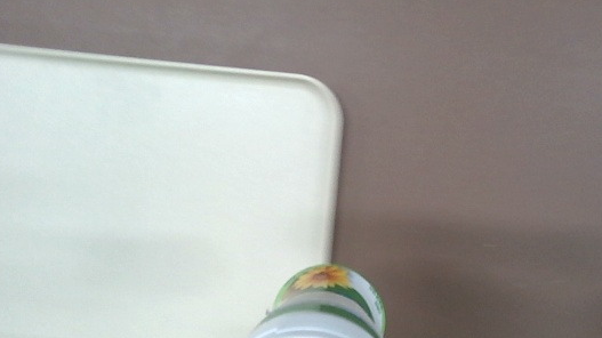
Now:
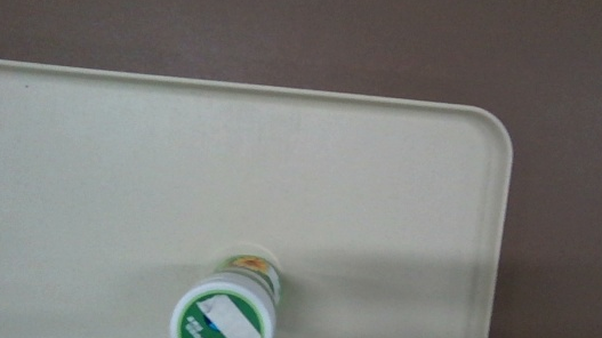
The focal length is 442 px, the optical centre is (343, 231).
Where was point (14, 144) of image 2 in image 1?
out of view
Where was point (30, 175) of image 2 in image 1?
out of view
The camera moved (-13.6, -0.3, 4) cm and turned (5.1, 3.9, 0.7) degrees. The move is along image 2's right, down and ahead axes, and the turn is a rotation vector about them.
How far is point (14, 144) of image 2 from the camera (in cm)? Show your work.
Same point in image 1: out of view, so can't triangulate
Estimated depth ≈ 29.3 cm
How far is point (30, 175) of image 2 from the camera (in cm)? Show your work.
Same point in image 1: out of view, so can't triangulate
Estimated depth ≈ 29.6 cm
